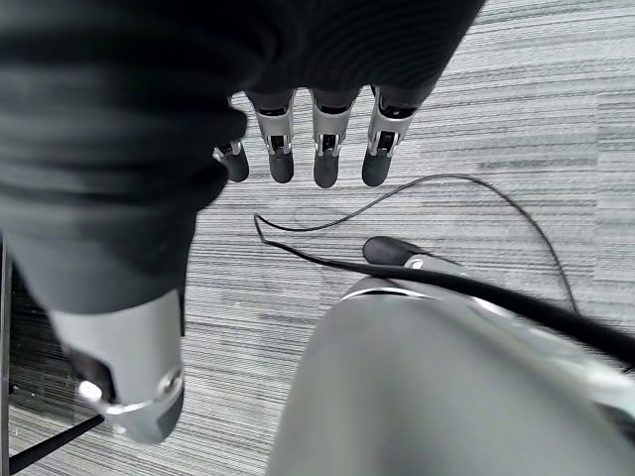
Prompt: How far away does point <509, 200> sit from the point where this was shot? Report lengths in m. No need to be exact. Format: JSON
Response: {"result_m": 0.54}

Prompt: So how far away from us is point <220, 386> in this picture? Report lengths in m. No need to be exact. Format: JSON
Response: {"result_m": 0.76}

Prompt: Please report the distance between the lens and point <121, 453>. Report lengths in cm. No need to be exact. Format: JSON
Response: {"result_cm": 88}

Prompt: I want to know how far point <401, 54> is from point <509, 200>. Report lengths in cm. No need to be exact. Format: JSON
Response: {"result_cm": 58}

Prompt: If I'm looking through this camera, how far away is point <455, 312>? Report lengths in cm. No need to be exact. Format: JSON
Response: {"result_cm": 22}

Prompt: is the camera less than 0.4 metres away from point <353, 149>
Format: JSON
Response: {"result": false}

